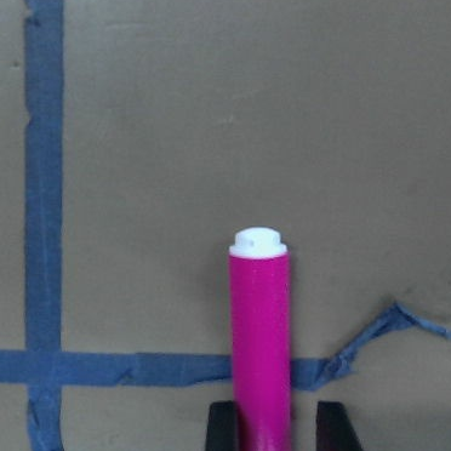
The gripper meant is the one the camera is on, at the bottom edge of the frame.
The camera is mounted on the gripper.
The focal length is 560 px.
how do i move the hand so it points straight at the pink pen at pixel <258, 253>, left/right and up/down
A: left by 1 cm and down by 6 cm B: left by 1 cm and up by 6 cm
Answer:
B
